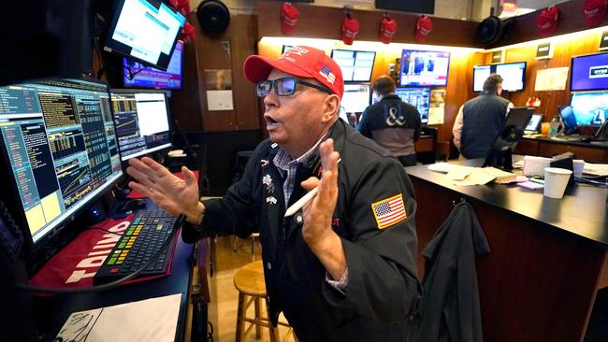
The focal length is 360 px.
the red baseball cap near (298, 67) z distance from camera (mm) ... 940
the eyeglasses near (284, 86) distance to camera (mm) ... 952
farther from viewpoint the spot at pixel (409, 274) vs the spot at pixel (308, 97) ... spot at pixel (308, 97)
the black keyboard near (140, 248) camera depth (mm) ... 937
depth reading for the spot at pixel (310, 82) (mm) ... 949
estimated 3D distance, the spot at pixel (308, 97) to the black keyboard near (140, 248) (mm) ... 583
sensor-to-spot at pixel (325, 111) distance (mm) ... 985
